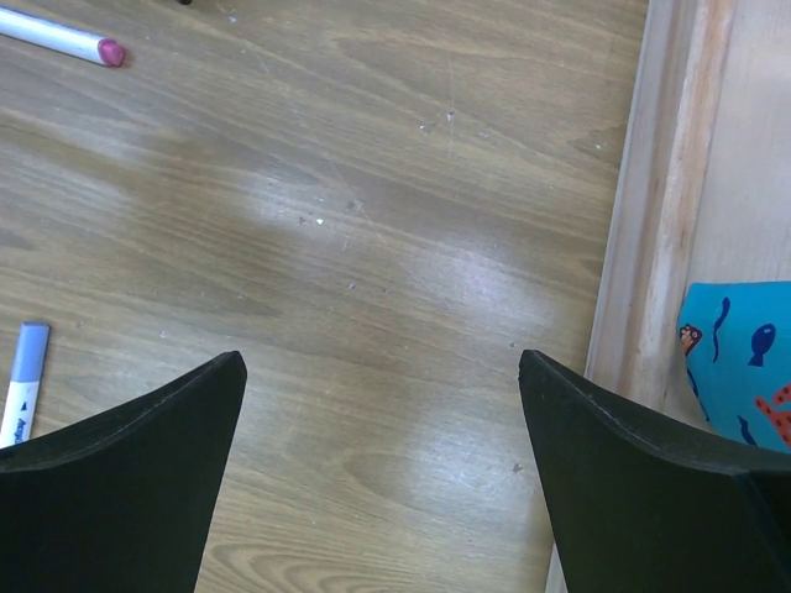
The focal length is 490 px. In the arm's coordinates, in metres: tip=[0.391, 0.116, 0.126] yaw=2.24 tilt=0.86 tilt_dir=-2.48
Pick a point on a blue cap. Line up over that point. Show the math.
Blue cap: pixel (33, 334)
Where the gripper would land: (385, 334)
Error right in the picture ≈ -0.183 m
Error up in the picture ≈ 0.002 m
Picture right, in the arm's axes = (cos(yaw), sin(yaw)) = (cos(2.24), sin(2.24)) = (-0.620, 0.784)
Picture up, in the arm's axes = (-sin(yaw), cos(yaw)) = (-0.784, -0.620)
Move = error right × picture right + error up × picture up = -0.183 × (-0.620, 0.784) + 0.002 × (-0.784, -0.620) = (0.112, -0.145) m
Target = tip + move = (0.391, 0.116) + (0.112, -0.145) = (0.503, -0.029) m
Length of the move = √(0.112² + (-0.145)²) = 0.183 m
Lined up before the move (within 0.02 m)? 0.183 ≥ 0.02, so no
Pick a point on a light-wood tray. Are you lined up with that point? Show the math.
Light-wood tray: pixel (718, 89)
Where the gripper would land: (385, 334)
Error right in the picture ≈ 0.143 m
Error up in the picture ≈ 0.107 m
Picture right, in the arm's axes = (cos(yaw), sin(yaw)) = (cos(2.24), sin(2.24)) = (-0.620, 0.784)
Picture up, in the arm's axes = (-sin(yaw), cos(yaw)) = (-0.784, -0.620)
Move = error right × picture right + error up × picture up = 0.143 × (-0.620, 0.784) + 0.107 × (-0.784, -0.620) = (-0.173, 0.046) m
Target = tip + move = (0.391, 0.116) + (-0.173, 0.046) = (0.218, 0.162) m
Length of the move = √((-0.173)² + 0.046²) = 0.179 m
Lined up (within 0.02 m)? 0.179 ≥ 0.02, so no
